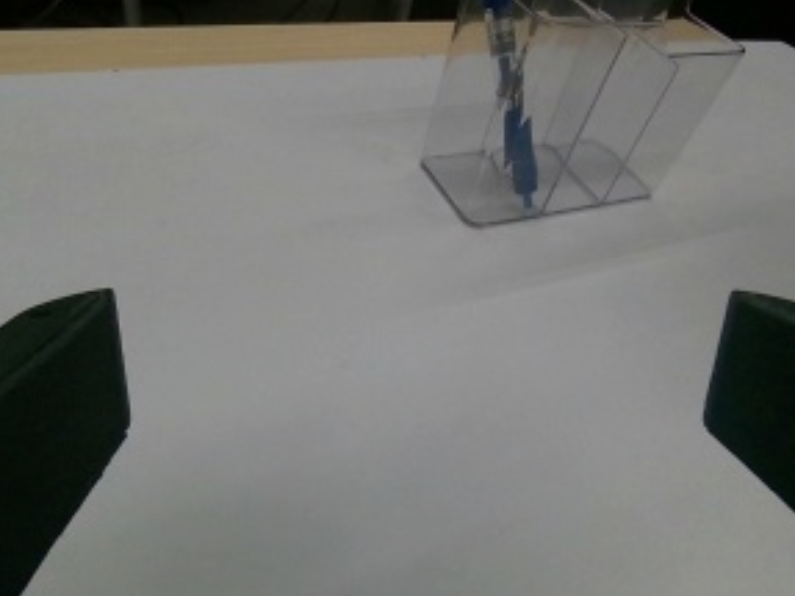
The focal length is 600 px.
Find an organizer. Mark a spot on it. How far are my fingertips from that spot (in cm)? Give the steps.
Where the fingertips would meet: pixel (430, 316), depth: about 11.2 cm
Organizer: pixel (585, 73), depth: about 25.0 cm
Forward = object depth - fingertip depth = 25.0 - 11.2 = 13.8 cm
Right of the fingertips: about 7.7 cm
Down from the fingertips: about -9.9 cm
Total distance = sqrt(forward^2 + right^2 + down^2) = sqrt(13.8^2 + 7.7^2 + (-9.9)^2) = 18.6 cm
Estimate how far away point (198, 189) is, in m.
0.280
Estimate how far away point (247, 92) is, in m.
0.346
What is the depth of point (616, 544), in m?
0.196
